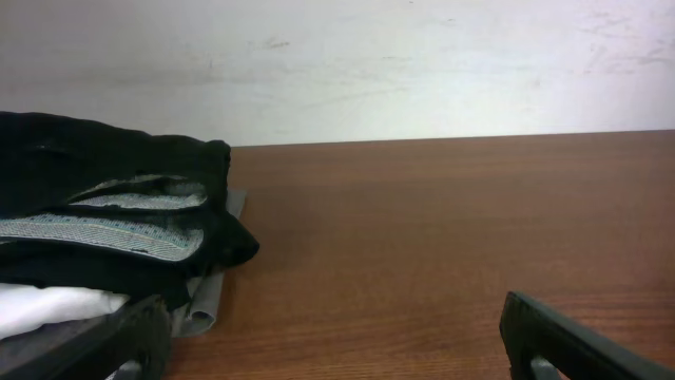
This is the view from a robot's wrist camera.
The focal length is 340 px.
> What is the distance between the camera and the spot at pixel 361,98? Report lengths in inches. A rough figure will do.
~23 inches
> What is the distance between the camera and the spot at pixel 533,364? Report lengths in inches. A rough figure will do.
~3 inches
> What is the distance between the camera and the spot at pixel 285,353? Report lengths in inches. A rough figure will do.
~11 inches
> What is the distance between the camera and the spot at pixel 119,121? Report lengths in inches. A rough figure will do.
~23 inches
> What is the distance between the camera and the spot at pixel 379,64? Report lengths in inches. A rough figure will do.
~22 inches
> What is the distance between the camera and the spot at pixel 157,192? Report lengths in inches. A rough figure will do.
~10 inches
